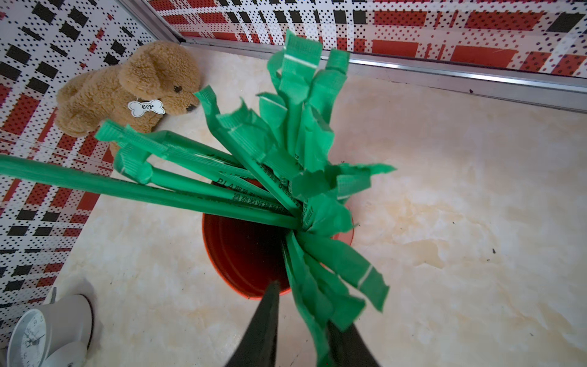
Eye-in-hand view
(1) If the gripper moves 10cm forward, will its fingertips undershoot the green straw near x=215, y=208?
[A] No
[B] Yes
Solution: [A]
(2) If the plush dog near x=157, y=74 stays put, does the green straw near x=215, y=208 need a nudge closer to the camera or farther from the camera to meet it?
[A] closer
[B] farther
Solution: [B]
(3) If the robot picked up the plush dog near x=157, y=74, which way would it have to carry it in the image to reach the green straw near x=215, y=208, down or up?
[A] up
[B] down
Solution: [B]
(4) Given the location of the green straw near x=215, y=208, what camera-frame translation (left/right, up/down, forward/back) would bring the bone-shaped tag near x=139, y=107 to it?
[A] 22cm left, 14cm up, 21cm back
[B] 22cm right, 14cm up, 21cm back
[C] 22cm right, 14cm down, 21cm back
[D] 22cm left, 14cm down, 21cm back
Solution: [C]
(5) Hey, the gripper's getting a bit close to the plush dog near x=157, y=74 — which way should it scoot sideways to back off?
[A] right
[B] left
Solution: [A]
